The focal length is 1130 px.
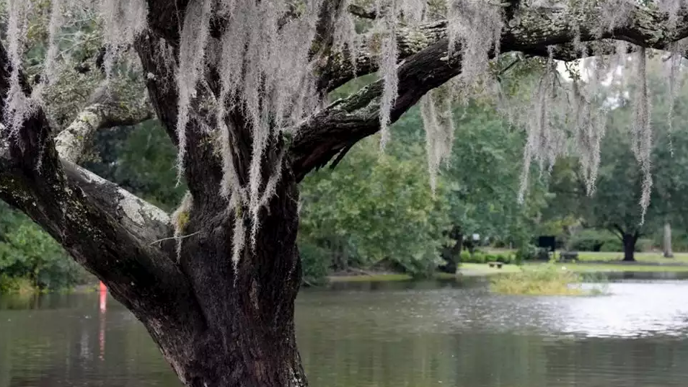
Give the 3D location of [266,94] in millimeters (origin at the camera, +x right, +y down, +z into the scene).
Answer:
(-575, -733, 8416)

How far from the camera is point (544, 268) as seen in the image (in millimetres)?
37617

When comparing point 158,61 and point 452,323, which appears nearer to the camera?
point 158,61

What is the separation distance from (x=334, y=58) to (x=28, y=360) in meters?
9.55

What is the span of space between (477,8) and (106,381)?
8.54 meters

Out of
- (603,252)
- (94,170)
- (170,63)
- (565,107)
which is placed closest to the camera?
(170,63)

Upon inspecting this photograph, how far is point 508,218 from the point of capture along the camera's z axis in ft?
159

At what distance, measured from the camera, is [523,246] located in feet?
182

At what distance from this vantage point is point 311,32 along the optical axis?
28.1ft

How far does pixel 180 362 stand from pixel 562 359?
9150mm

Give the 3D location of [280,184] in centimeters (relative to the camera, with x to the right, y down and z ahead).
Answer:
(-52, -8, 917)

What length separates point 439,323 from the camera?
24.7 meters

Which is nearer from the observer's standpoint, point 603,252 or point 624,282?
point 624,282

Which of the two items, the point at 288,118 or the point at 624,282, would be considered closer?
the point at 288,118

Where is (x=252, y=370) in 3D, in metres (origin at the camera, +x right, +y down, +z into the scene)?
(-0.77, 1.49, 9.55)

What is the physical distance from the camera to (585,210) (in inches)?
2435

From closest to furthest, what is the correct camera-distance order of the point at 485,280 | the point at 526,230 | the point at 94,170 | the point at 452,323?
the point at 452,323 → the point at 94,170 → the point at 485,280 → the point at 526,230

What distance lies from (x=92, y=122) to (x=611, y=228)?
57524mm

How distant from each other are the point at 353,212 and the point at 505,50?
3009 centimetres

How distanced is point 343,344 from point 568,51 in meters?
11.2

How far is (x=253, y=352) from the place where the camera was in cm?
954

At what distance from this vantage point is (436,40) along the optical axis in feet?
31.1

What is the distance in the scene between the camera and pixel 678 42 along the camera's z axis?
9537mm
